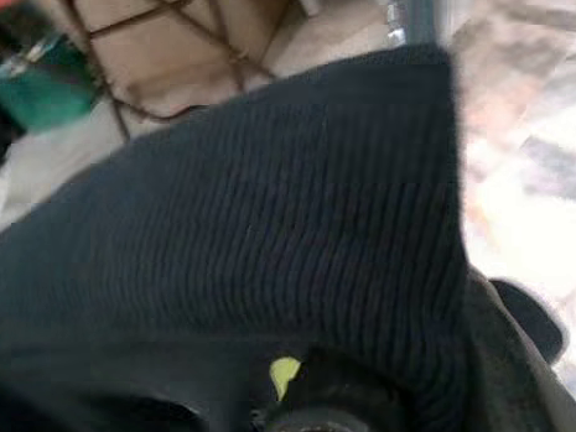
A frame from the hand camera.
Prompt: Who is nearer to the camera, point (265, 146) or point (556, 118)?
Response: point (265, 146)

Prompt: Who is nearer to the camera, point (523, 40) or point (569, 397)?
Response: point (569, 397)

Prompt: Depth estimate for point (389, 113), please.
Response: 2.4in

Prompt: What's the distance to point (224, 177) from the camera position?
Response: 2.8in

